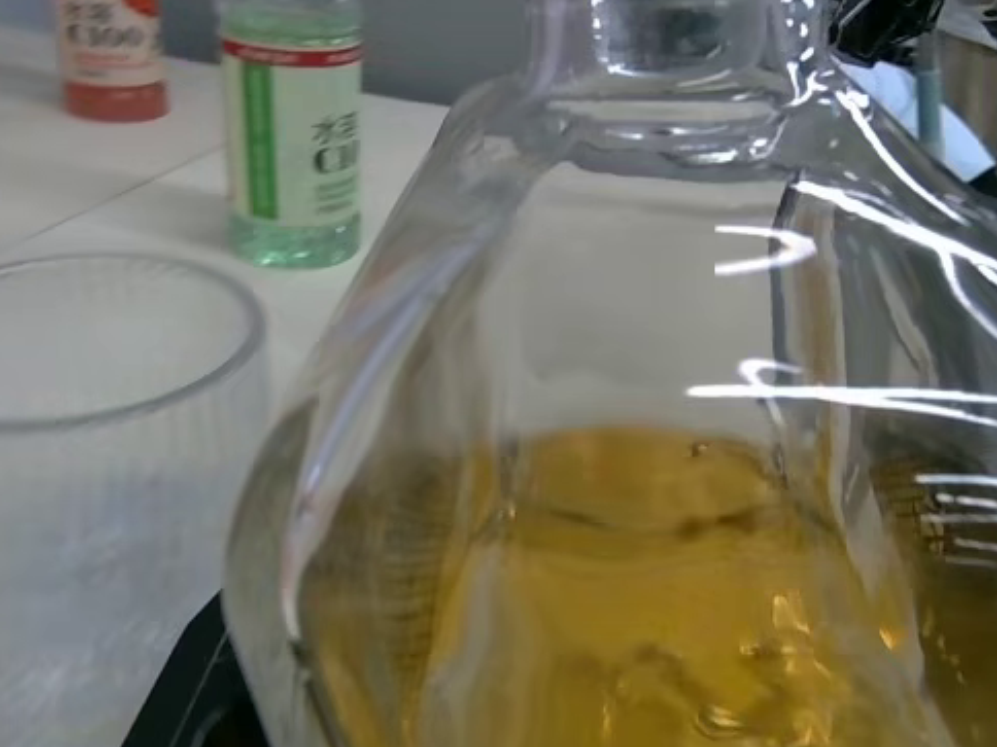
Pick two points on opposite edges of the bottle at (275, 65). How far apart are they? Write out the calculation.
Actual size ≈ 5.7 cm
Edge pixels: (223, 65), (359, 65)
Size in the image = 359 - 223 = 136 px
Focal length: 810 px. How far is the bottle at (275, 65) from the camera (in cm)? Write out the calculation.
Distance from the camera = focal length · actual size / size in the image = 810 · 5.7 / 136 = 33.9 cm
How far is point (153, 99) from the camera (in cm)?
53.5
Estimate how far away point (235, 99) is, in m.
0.35
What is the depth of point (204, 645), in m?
0.07
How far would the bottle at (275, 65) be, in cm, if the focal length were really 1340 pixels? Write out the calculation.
Distance from the camera = focal length · actual size / size in the image = 1340 · 5.7 / 136 = 56.2 cm
